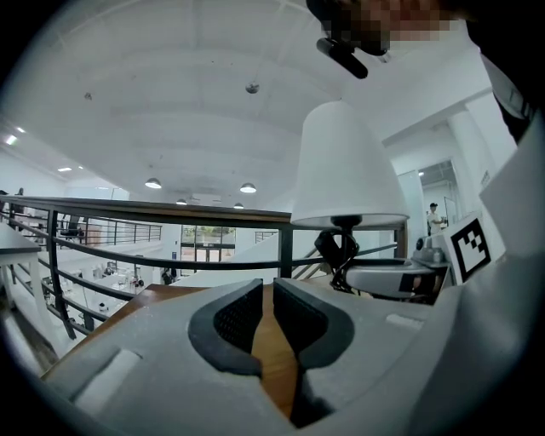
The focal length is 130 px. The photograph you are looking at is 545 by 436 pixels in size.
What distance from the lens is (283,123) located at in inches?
115.56

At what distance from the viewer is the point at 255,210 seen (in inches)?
21.90

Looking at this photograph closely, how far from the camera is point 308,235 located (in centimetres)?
238.1

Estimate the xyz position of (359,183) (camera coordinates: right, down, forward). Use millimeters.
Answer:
(86, -33, 110)

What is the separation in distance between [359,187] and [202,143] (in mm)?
4684

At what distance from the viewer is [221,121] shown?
2773 mm

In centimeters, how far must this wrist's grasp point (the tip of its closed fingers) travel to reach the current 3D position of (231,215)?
43.5

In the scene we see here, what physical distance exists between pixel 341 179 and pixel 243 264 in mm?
518

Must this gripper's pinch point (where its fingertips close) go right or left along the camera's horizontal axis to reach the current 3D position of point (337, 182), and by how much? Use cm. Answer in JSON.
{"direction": "right", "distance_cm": 5.9}

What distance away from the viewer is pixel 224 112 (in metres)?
2.532

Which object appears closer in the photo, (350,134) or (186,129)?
(350,134)

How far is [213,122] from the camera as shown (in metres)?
2.760

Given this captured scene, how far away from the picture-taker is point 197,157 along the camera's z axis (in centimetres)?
409.7

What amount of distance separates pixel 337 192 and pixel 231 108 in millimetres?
3604

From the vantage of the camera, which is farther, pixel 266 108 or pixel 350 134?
pixel 266 108

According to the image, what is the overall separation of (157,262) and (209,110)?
3.553 meters

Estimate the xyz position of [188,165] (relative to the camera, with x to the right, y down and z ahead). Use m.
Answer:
(-3.353, -2.070, 4.433)

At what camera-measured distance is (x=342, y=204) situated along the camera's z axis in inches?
4.66

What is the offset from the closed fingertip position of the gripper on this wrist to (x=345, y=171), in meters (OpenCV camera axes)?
(0.068, -0.100, 0.008)

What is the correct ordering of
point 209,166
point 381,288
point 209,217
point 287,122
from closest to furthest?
point 381,288 < point 209,217 < point 287,122 < point 209,166

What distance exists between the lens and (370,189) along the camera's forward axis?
0.106 m

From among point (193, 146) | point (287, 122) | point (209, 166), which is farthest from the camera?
point (209, 166)

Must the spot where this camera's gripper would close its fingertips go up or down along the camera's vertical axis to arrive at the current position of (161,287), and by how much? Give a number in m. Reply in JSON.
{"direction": "down", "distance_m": 0.201}

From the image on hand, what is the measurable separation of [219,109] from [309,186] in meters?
3.652

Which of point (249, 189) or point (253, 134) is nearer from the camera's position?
point (253, 134)

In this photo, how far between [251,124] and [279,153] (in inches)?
57.64

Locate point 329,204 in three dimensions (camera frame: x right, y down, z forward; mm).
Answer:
(57, -12, 122)
